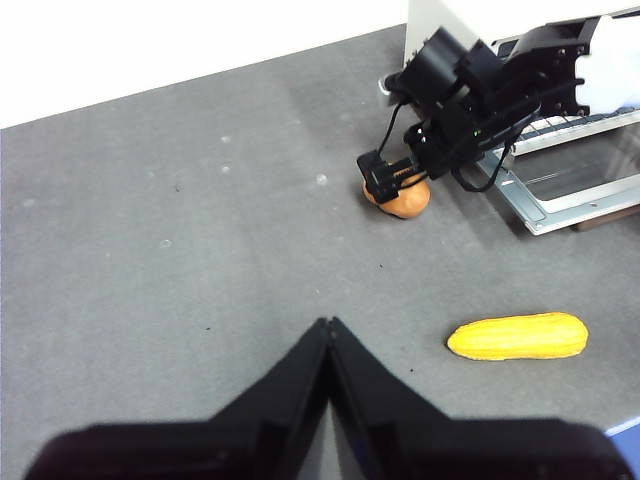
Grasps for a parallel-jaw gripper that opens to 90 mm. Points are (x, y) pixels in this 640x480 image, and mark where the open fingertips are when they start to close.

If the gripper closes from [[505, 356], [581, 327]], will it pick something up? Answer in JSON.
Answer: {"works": false, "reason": "finger_hits_object"}

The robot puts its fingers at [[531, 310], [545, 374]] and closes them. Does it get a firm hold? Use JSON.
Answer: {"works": true}

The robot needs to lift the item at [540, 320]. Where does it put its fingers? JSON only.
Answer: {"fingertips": [[504, 311], [519, 379]]}

